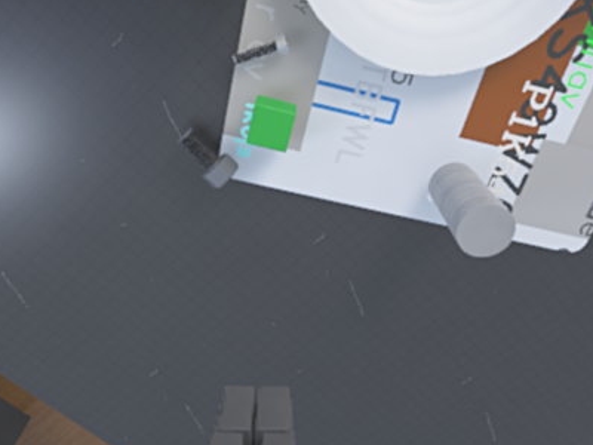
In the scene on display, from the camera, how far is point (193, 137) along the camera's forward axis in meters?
0.397

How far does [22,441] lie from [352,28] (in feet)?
6.106

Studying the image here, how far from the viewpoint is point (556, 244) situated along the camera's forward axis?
0.454 m

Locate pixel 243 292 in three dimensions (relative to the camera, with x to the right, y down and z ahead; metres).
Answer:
(-0.048, 0.065, 0.479)

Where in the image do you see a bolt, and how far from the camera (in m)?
(212, 160), 0.401 m

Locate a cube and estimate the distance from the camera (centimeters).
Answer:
[272,123], 37.7 centimeters

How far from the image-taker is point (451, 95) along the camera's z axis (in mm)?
398

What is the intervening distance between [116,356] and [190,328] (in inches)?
3.30

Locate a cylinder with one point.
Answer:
[472, 209]

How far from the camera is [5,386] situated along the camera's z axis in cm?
161.2

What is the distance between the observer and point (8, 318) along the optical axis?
49.2 centimetres

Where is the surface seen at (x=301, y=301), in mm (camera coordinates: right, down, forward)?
(5, 74, 484)

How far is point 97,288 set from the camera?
47.7 cm

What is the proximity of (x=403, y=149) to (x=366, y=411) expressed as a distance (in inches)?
11.33

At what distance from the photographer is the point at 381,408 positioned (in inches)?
21.34

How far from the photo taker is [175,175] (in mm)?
430
